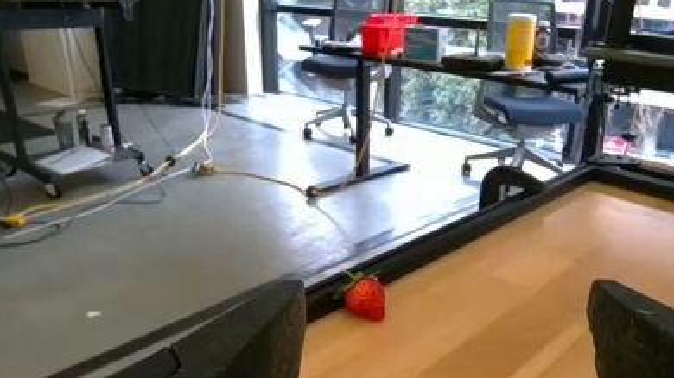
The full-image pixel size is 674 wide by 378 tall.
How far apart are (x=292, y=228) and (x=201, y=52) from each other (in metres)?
1.76

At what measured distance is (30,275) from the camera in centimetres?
209.1

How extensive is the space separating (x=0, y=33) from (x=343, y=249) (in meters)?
1.72

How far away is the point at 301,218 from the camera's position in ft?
8.47

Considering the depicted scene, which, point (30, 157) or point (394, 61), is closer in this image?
point (394, 61)

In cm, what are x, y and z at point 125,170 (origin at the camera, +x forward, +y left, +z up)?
(315.6, 112.7, 9.8)

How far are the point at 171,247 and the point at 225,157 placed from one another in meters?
1.13

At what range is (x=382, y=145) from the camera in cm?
364.4

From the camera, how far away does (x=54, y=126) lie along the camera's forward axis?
3.38 metres

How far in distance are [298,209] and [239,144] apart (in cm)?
111.7

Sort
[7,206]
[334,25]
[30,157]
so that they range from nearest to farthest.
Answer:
1. [7,206]
2. [30,157]
3. [334,25]

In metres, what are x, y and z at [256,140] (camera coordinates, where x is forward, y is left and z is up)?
(3.729, 0.508, 0.309)

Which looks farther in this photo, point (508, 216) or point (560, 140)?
point (560, 140)

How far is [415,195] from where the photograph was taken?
2.85 metres

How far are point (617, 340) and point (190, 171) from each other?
3.18 meters

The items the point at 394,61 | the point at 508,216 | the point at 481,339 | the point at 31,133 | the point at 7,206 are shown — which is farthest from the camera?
the point at 31,133

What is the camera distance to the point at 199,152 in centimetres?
345.9

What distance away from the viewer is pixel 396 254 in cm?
50.2

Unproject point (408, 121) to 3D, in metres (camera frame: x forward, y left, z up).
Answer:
(3.834, -0.500, 0.459)

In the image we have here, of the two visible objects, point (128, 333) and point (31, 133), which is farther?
point (31, 133)

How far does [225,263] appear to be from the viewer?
7.165 ft

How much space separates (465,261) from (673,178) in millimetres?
409

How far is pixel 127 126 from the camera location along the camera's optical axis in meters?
3.91
